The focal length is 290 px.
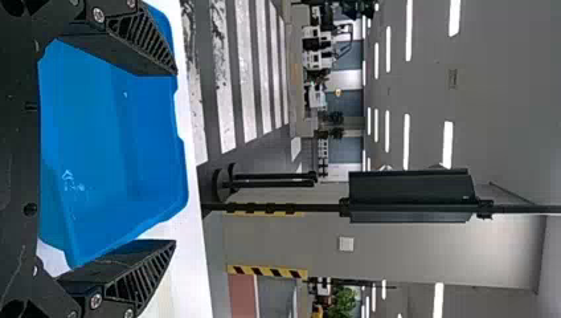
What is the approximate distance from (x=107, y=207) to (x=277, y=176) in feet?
7.924

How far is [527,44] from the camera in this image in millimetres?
2426

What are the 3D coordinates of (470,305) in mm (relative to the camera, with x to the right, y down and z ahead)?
(2304, 1794, 3445)

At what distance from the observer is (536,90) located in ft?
7.624

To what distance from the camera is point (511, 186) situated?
2.649 meters

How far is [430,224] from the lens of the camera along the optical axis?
2.383 meters

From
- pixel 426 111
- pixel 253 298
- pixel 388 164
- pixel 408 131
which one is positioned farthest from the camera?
pixel 388 164

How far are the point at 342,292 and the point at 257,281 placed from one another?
6.543 metres

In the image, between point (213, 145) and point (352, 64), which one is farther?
point (352, 64)

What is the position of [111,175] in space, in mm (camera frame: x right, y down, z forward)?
(-259, 27, 437)

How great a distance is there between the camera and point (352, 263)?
2581 mm

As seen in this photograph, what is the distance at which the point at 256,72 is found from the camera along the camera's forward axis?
398.4cm

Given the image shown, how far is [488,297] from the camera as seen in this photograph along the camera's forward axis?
3009 millimetres

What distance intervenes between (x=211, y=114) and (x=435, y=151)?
369.0 centimetres

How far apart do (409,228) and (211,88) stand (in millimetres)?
2111

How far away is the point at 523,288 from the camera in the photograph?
2350 mm

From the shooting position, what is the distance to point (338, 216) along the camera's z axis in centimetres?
252.5

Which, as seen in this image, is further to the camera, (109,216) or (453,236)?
(453,236)

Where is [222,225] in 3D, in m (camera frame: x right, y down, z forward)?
(-0.555, 0.652, 2.744)

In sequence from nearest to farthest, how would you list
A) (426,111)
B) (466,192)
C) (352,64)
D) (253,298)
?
(466,192), (253,298), (426,111), (352,64)

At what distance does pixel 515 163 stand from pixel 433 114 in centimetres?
225.7

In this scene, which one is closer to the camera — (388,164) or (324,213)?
(324,213)

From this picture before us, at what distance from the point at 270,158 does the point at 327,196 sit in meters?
2.117
